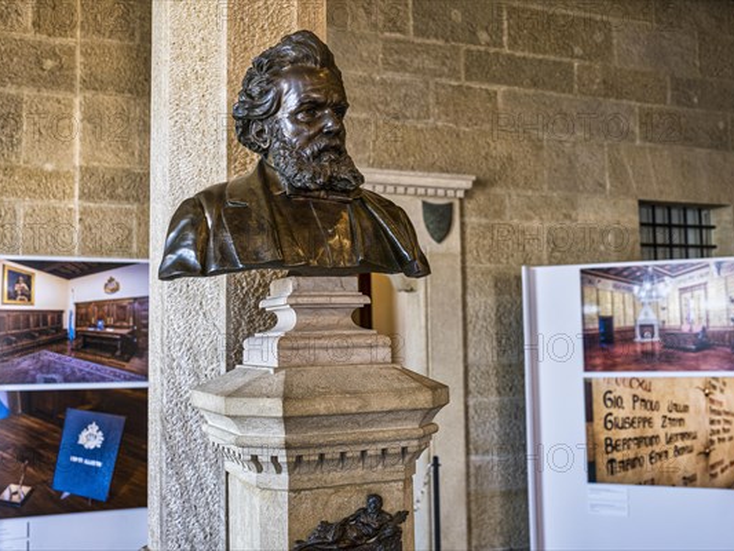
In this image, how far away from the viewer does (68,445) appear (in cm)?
313

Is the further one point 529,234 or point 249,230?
point 529,234

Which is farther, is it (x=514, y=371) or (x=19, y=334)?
(x=514, y=371)

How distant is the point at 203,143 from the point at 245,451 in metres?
1.01

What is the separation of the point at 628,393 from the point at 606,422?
156mm

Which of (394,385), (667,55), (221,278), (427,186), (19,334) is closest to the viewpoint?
(394,385)

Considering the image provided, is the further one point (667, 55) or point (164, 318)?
point (667, 55)

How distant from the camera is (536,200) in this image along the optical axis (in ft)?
14.2

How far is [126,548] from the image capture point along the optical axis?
10.2ft

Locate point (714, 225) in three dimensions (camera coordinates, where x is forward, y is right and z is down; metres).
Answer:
(4.93, 2.07, -0.30)

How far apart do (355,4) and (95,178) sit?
150 cm

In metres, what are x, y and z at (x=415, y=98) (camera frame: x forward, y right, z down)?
(4.06, 0.24, -0.87)

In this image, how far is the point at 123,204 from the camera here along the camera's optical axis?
3438 mm

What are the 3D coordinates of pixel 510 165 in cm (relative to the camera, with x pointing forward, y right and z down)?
(427, 74, -57)

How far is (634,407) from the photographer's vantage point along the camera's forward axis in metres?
3.55

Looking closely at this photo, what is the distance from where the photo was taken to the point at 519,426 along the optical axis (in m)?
4.22

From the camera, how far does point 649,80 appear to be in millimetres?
4664

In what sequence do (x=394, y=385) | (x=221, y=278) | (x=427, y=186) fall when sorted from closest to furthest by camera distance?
(x=394, y=385) → (x=221, y=278) → (x=427, y=186)

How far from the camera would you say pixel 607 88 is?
4554mm

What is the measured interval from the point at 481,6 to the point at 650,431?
2.27 meters

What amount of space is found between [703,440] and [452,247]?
1.43 metres

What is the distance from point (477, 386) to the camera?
413 centimetres

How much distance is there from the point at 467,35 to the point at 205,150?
7.55ft
